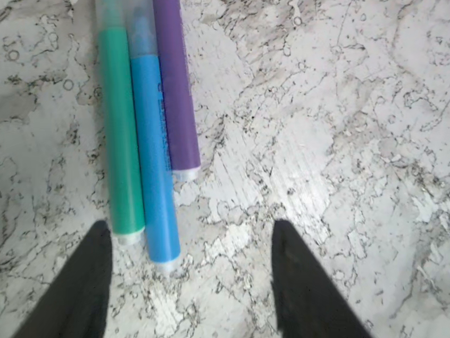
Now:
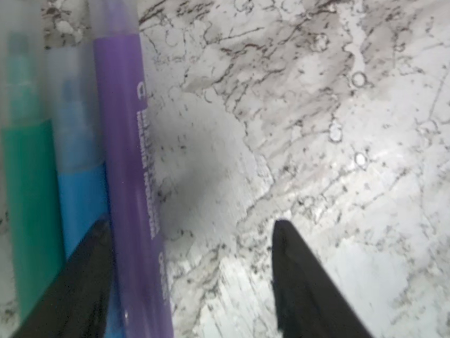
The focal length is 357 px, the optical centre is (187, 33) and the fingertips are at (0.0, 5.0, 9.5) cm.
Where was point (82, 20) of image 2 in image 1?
out of view
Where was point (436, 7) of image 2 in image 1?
out of view
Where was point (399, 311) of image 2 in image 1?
[330, 157]
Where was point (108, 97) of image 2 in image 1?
[164, 15]
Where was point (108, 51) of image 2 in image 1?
out of view
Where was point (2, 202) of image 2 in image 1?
[91, 84]
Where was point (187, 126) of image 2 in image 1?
[203, 43]
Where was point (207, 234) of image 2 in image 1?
[216, 107]
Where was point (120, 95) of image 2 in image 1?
[170, 15]
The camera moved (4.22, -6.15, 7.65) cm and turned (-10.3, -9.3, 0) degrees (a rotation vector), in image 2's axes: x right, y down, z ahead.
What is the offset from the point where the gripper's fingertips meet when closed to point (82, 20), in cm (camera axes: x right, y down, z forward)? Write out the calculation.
Match in image 1: out of view, so can't triangulate
Depth ~ 12.1 cm
Right of the camera = (x - centre x) * depth / focal length = (82 - 187) * 12.1 / 357 = -3.6 cm
Down from the camera = (y - centre y) * depth / focal length = (20 - 33) * 12.1 / 357 = -0.4 cm
Offset = (right, down, depth) - fingertips = (-3.6, -0.4, 12.1) - (0.0, 5.0, 9.5) = (-3.6, -5.4, 2.6) cm
Between the fingers? no
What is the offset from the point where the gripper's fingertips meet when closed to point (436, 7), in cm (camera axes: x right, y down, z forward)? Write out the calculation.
Match in image 1: out of view, so can't triangulate
Depth ~ 13.1 cm
Right of the camera = (x - centre x) * depth / focal length = (436 - 187) * 13.1 / 357 = 9.1 cm
Down from the camera = (y - centre y) * depth / focal length = (7 - 33) * 13.1 / 357 = -1.0 cm
Offset = (right, down, depth) - fingertips = (9.1, -1.0, 13.1) - (0.0, 5.0, 9.5) = (9.1, -6.0, 3.6) cm
Between the fingers? no
